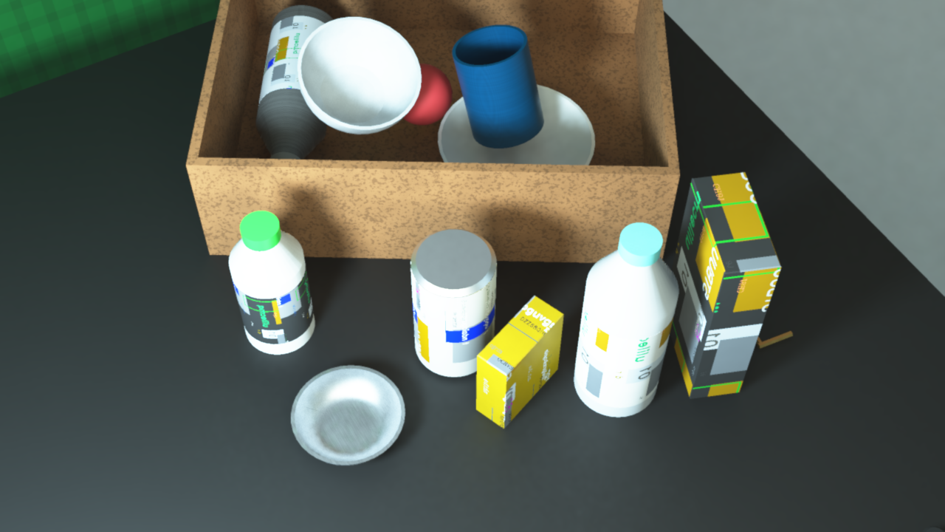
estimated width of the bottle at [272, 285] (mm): 57
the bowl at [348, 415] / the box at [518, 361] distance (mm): 156
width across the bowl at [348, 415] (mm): 89
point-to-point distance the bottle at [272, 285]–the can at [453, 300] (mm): 145
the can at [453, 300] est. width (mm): 64
